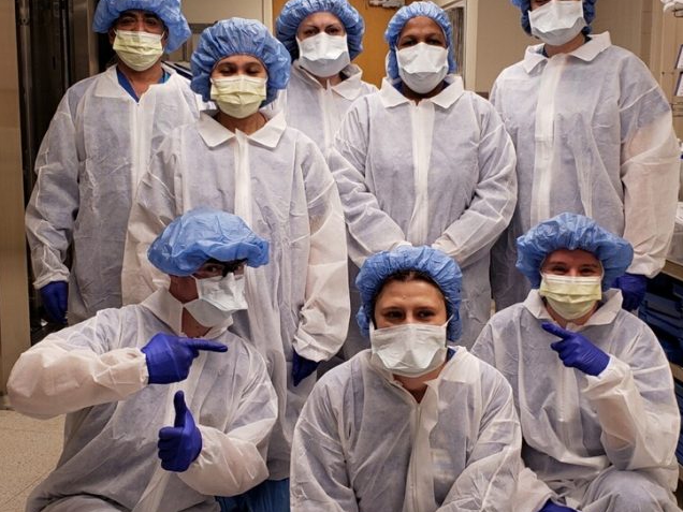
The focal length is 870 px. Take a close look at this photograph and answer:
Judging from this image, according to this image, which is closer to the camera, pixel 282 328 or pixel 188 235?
pixel 188 235

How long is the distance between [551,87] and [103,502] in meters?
1.55

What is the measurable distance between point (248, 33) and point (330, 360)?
3.08ft

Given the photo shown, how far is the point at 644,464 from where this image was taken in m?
1.83

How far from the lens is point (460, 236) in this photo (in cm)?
225

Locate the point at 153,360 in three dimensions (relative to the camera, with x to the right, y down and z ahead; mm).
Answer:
(-349, 192, 1616)

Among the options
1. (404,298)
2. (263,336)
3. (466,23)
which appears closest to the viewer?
(404,298)

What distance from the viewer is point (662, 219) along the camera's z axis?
2322mm

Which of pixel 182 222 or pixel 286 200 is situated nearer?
pixel 182 222

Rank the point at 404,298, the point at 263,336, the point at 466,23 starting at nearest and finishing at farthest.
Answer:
the point at 404,298 < the point at 263,336 < the point at 466,23

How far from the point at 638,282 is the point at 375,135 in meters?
0.79

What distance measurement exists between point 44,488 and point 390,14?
5421mm

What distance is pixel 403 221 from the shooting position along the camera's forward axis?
2.33m

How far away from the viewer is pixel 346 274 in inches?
82.8

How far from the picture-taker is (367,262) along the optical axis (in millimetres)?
1687

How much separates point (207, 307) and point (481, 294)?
910 mm

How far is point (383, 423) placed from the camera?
1.64 m

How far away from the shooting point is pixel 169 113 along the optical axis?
8.14 feet

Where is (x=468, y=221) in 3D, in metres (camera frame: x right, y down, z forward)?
(0.33, -0.09, 2.26)

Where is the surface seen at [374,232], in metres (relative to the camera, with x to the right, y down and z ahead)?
(0.08, -0.06, 2.25)

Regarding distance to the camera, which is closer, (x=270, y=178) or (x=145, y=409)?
(x=145, y=409)

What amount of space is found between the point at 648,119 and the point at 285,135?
38.6 inches

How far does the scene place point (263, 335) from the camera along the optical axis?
2.02 m
